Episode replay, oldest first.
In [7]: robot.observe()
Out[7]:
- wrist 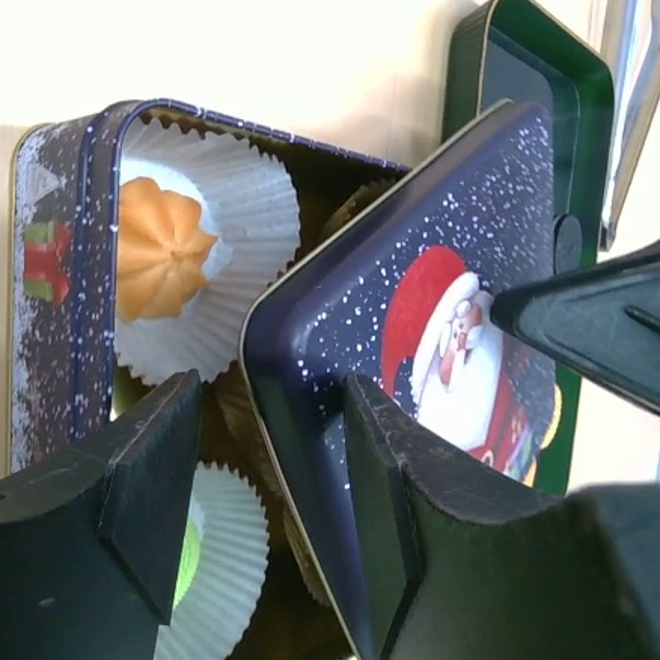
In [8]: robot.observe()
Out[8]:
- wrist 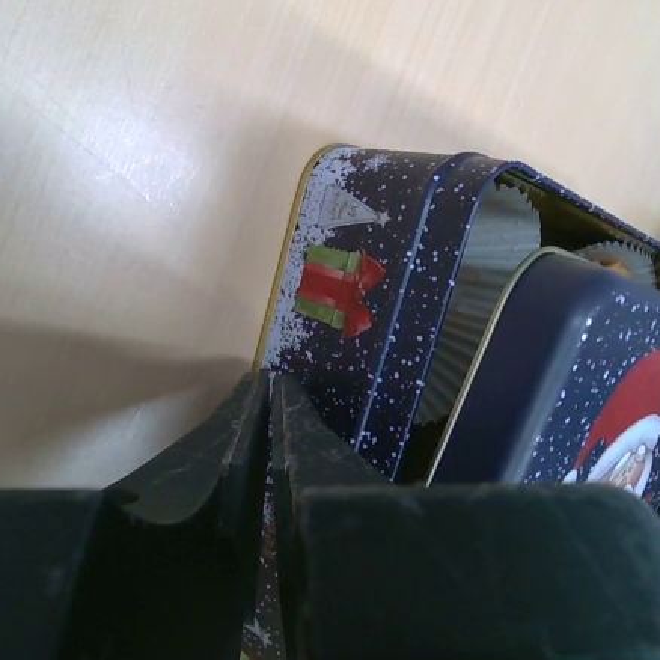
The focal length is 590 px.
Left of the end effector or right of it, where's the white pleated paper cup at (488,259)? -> right
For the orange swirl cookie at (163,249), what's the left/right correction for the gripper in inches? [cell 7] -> left by 1.1 in
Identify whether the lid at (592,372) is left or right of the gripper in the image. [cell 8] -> right
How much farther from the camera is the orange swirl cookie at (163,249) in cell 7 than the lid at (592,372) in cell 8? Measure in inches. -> 0.9 in
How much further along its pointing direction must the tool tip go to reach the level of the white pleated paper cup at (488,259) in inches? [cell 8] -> approximately 0.5 in
